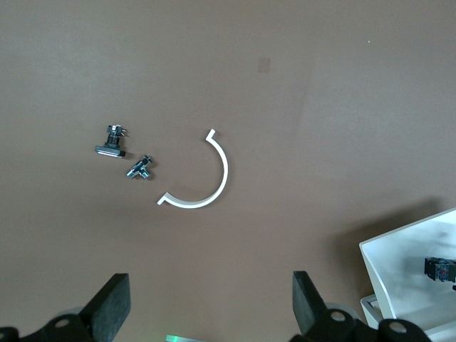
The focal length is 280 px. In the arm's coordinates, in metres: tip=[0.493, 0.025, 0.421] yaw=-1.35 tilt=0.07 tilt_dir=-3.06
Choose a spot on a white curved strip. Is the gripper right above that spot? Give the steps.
White curved strip: pixel (168, 197)
Where the gripper would land: (227, 171)
Gap right in the image ~ -0.126 m
Gap up in the image ~ -0.052 m
Image right, in the arm's axes = (cos(yaw), sin(yaw)) = (cos(-1.35), sin(-1.35)) = (0.219, -0.976)
Image up, in the arm's axes = (-sin(yaw), cos(yaw)) = (0.976, 0.219)
Move = gap right * image right + gap up * image up = -0.126 * (0.219, -0.976) + (-0.052) * (0.976, 0.219) = (-0.078, 0.112) m
Goal = tip + move = (0.493, 0.025) + (-0.078, 0.112) = (0.415, 0.137) m
Length of the move = sqrt((-0.078)**2 + 0.112**2) = 0.136 m
Lined up (within 0.02 m)? 0.136 >= 0.02, so no
